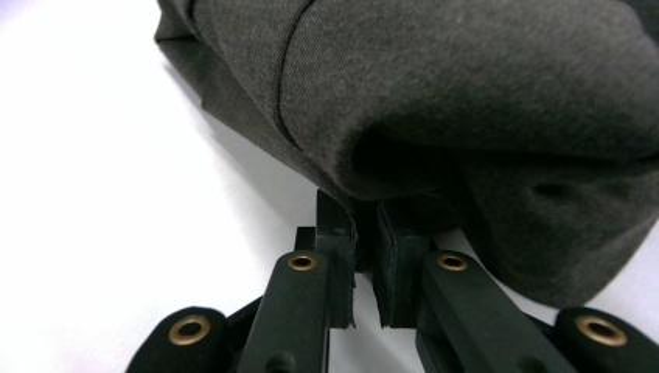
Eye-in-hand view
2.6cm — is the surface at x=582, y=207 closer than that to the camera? No.
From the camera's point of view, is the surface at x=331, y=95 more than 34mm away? Yes.
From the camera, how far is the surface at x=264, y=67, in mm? Approximately 73mm.
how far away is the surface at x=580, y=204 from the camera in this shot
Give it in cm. Close to 6.3cm.
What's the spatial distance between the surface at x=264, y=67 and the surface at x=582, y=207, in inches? About 2.7in, straight-line.
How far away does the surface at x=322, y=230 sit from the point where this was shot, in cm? Its depth is about 7.8cm.
